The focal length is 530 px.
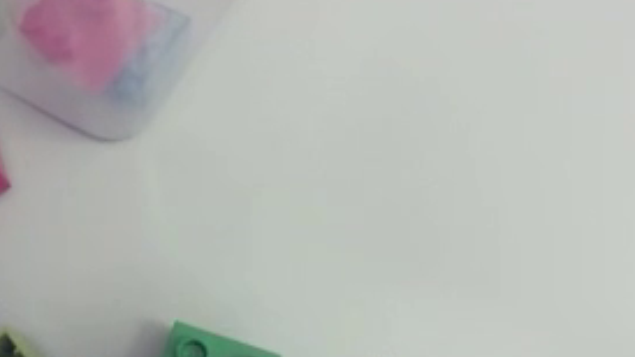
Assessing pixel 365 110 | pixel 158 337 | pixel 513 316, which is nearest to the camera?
pixel 158 337

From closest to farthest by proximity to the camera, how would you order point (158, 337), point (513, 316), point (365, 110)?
point (158, 337), point (513, 316), point (365, 110)

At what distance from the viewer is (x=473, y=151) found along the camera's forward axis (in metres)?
0.21

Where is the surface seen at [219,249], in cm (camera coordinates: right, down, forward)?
(-3.2, 2.3, 16.8)

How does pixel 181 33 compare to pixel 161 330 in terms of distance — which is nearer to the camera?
pixel 161 330

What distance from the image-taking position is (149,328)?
0.15 m

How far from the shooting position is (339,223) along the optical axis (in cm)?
18.1

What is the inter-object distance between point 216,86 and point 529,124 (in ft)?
0.44

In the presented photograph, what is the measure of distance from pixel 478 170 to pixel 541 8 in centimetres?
12.3

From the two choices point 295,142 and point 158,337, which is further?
point 295,142

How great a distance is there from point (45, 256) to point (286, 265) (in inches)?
3.14

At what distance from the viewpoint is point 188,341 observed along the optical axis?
13.4 centimetres

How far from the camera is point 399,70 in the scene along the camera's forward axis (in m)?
0.22

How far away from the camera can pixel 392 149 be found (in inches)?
7.82

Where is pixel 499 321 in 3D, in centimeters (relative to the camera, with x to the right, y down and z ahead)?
(6.8, 5.0, 18.0)

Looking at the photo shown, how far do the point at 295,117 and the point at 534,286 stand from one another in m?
0.11

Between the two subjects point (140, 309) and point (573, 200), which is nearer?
point (140, 309)

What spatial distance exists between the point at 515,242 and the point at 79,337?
0.16 metres

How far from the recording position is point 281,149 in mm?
188

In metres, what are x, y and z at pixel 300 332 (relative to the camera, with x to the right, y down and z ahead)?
(-0.005, 0.049, 0.162)

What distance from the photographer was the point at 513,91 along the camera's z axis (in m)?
0.23

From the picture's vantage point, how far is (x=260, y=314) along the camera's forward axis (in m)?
0.16

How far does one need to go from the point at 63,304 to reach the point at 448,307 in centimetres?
12.9
